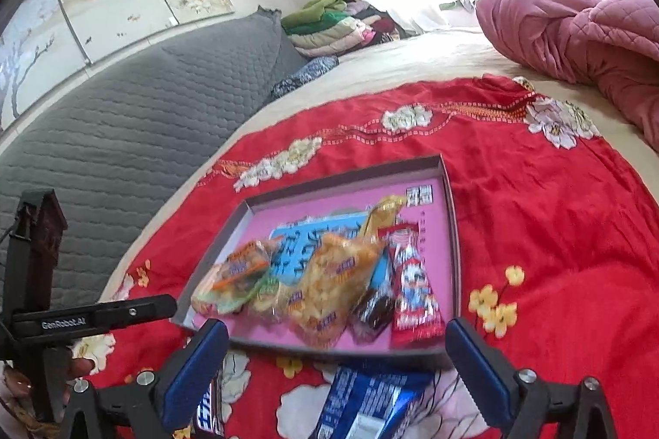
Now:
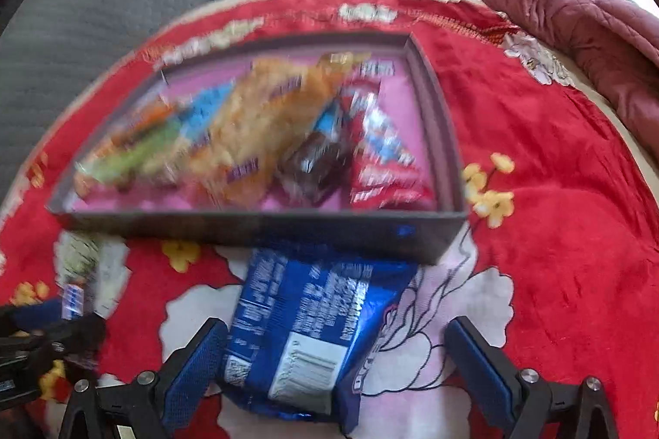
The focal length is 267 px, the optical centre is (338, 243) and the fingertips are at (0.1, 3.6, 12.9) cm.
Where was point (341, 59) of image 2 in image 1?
[387, 205]
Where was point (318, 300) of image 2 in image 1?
[373, 396]
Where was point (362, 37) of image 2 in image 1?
[404, 165]
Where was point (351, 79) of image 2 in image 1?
[395, 225]
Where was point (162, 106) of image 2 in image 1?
[260, 257]
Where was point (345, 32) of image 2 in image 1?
[390, 161]
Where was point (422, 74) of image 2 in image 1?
[450, 205]
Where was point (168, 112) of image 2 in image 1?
[266, 264]
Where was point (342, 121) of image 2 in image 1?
[389, 272]
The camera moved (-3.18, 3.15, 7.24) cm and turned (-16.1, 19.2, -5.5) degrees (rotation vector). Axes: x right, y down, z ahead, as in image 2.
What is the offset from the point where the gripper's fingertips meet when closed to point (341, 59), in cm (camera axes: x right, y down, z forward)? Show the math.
Same point in image 1: (387, 205)
Lens distortion: too large to triangulate
Estimated depth ~ 16.4 cm
Right of the camera ~ 0.2 cm
Down from the camera ~ -13.8 cm
Offset = (right, down, depth) - fingertips = (0.2, -13.8, 16.4) - (0.1, 3.6, 12.9) = (0.1, -17.4, 3.5) cm
If I closed now, would that point be between the fingertips? no
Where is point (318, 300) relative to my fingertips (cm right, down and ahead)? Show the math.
Same point in image 1: (373, 396)
Lens distortion: too large to triangulate
Estimated depth ~ 9.1 cm
Right of the camera = (x - centre x) * depth / focal length = (318 - 338) * 9.1 / 267 = -0.7 cm
Down from the camera = (y - centre y) * depth / focal length = (300 - 243) * 9.1 / 267 = 1.9 cm
Offset = (right, down, depth) - fingertips = (-0.7, 1.9, 9.1) - (0.1, 3.6, 12.9) = (-0.8, -1.7, -3.8) cm
If I closed now, would that point be between the fingertips? no
